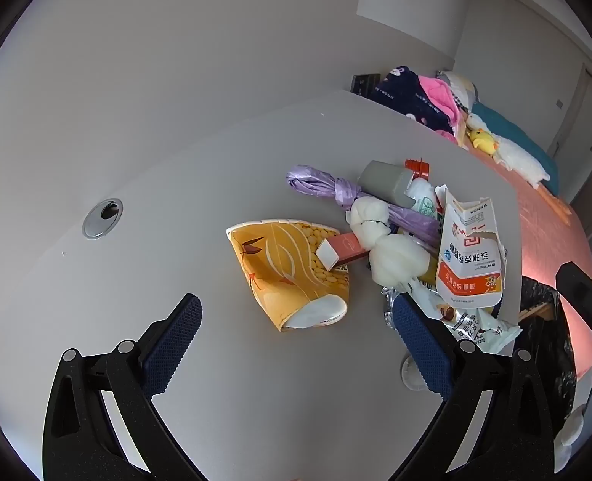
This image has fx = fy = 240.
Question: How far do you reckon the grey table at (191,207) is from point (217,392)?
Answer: 18.0cm

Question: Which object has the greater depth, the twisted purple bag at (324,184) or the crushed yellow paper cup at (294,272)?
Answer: the twisted purple bag

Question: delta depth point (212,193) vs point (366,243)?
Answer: 7.2cm

